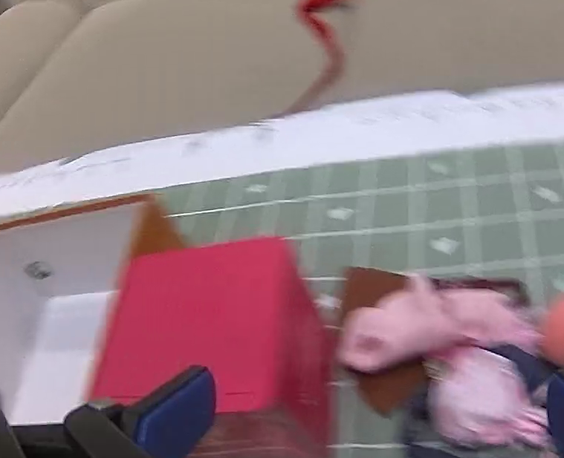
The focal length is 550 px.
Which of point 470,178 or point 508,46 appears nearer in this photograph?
point 470,178

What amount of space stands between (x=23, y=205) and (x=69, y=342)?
29.5 centimetres

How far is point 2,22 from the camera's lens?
1249 millimetres

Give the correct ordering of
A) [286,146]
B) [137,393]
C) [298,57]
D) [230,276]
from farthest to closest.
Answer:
[298,57]
[286,146]
[230,276]
[137,393]

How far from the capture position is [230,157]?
62.5 centimetres

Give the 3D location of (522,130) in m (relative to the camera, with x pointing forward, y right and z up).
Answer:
(0.507, 0.234, 0.100)

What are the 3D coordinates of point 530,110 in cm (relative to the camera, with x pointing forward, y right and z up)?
(52.3, 25.2, 12.5)

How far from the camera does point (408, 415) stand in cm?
34.5

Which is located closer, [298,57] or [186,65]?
[298,57]

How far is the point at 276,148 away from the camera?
0.607 meters

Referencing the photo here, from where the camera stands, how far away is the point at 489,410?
30.7 centimetres

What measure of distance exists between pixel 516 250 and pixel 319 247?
0.169 m

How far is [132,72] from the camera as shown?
0.895 m

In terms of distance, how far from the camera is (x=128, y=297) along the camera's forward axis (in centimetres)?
35.2

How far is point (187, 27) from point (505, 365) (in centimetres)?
82.4

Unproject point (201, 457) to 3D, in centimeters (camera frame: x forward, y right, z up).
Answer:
(34.7, -5.8, -15.0)

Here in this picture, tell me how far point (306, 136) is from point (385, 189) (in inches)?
5.24

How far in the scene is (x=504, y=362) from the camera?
32.6 centimetres

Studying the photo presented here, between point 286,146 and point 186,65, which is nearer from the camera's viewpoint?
point 286,146

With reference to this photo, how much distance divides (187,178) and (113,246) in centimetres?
16.6

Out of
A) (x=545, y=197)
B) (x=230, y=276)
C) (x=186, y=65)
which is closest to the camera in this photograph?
(x=230, y=276)

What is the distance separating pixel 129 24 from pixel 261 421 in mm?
976

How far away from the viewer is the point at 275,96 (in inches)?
27.83
